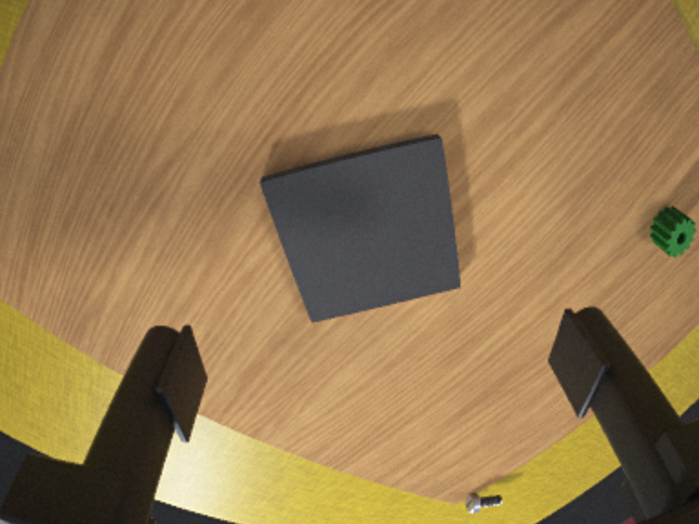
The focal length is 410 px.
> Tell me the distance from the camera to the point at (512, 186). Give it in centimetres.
17.1
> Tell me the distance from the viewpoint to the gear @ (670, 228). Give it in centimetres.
17.2
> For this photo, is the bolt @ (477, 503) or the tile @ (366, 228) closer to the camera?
tile
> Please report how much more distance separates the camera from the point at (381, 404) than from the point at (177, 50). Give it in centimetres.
10.8
